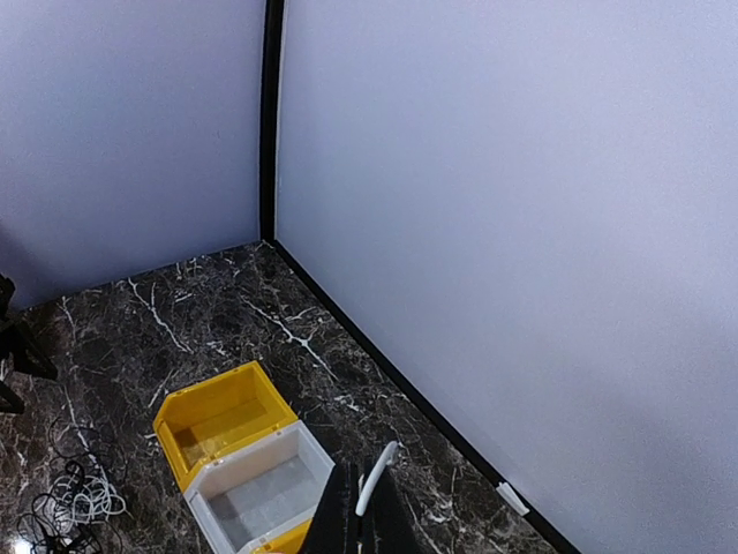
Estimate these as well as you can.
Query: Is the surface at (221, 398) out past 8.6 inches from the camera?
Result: yes
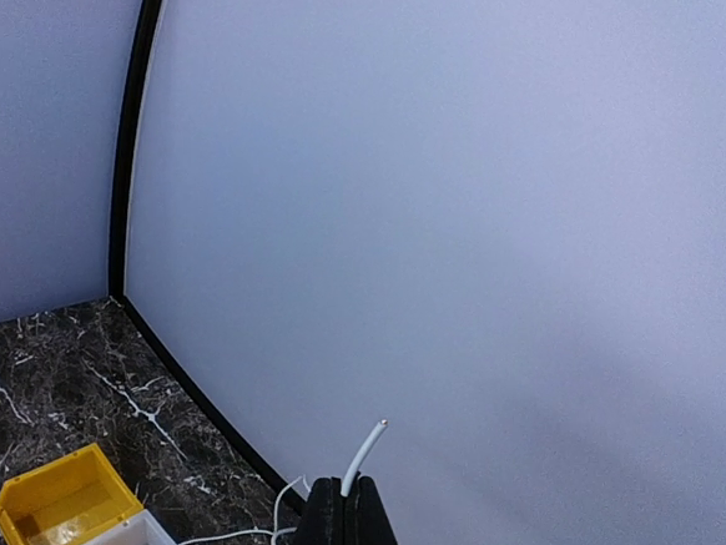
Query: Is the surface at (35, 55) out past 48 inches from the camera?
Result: no
